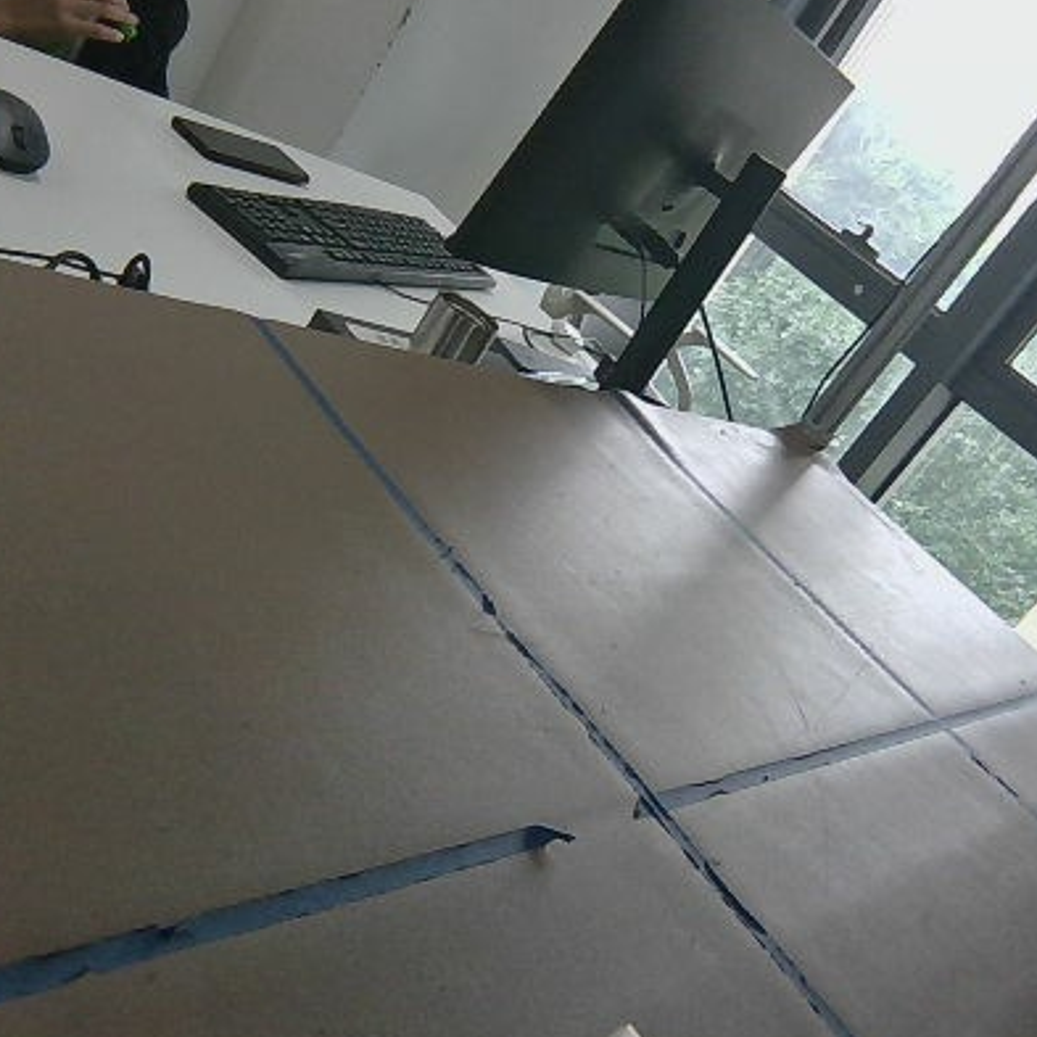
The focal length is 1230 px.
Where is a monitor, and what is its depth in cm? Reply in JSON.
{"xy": [645, 175], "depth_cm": 114.8}
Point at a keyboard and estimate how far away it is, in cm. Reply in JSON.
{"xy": [317, 241], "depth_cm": 124.6}
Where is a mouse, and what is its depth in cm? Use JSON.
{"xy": [6, 135], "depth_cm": 99.2}
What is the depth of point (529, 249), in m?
1.098
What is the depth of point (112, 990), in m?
0.333
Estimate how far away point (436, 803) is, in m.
0.482
